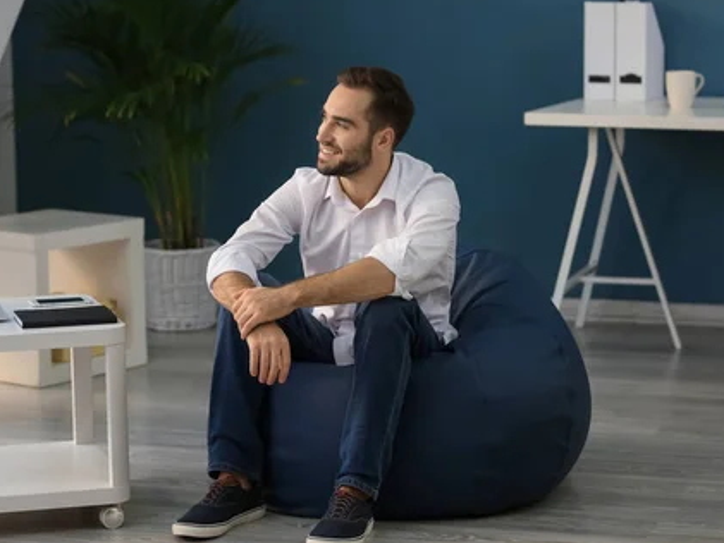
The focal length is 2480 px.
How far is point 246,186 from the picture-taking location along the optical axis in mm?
8912

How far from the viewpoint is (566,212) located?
845cm

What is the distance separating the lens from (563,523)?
5.24 metres

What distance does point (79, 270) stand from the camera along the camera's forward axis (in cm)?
766

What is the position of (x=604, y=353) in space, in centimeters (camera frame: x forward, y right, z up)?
(770, 75, -25)

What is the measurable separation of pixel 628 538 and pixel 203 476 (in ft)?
3.73

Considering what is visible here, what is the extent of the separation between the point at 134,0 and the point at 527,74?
1.37 meters

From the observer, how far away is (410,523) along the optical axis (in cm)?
525

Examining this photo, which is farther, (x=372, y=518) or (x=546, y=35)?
(x=546, y=35)

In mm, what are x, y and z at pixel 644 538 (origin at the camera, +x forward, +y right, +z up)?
(5084, 578, -548)

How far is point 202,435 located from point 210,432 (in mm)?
1100

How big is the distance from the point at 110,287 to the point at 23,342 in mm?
2525

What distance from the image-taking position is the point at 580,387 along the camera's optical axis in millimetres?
5512

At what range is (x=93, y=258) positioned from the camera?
7.61 m

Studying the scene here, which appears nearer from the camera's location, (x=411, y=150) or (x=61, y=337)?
(x=61, y=337)

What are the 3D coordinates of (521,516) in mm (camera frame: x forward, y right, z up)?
(5307, 342, -524)

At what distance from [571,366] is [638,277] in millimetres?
2874

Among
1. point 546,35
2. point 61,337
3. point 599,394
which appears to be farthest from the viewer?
point 546,35

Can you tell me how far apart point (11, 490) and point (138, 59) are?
3215 millimetres

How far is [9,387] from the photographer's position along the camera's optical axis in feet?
23.4

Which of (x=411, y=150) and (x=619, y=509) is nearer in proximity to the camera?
(x=619, y=509)

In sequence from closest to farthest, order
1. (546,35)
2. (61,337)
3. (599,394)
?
(61,337)
(599,394)
(546,35)

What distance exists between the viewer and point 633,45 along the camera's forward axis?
7774mm
